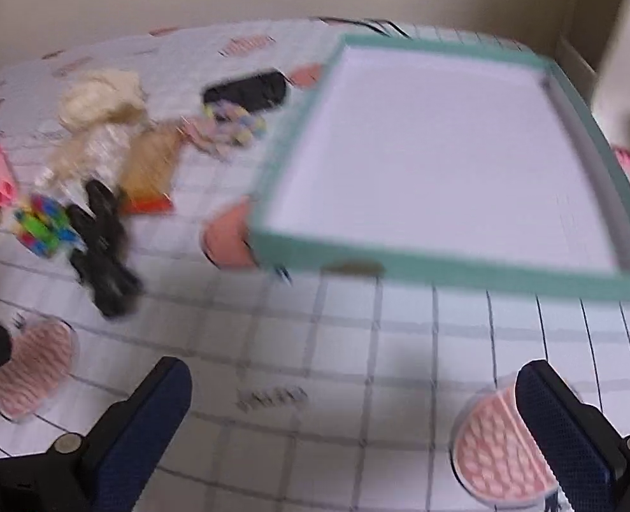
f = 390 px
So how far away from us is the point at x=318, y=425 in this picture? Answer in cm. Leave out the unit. 15.7
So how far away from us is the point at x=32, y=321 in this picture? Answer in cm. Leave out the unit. 19.6
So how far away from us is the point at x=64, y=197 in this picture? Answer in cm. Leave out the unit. 26.6
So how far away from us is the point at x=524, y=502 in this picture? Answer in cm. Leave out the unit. 12.3
